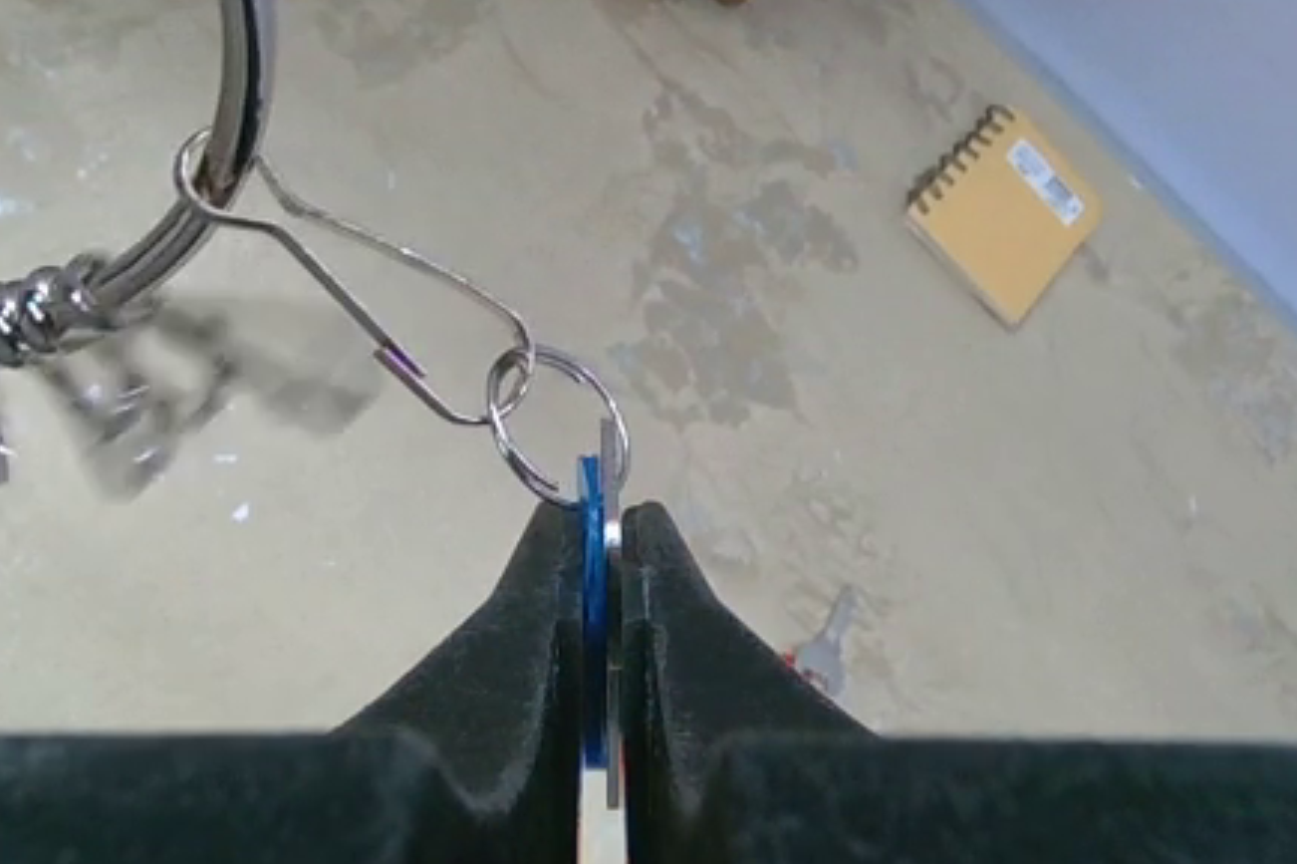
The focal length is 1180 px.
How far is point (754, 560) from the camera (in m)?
0.512
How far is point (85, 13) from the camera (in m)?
0.485
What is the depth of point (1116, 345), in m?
0.619
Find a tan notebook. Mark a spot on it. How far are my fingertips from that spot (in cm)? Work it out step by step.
Where the fingertips would meet: pixel (605, 526), depth ≈ 15.0 cm
Tan notebook: pixel (1002, 207), depth ≈ 60.9 cm
Ahead = object depth − fingertip depth = 60.9 − 15.0 = 45.9 cm
Right of the fingertips ≈ 20.3 cm
Down from the fingertips ≈ -11.6 cm
Distance = √(ahead² + right² + down²) = √(45.9² + 20.3² + (-11.6)²) = 51.5 cm
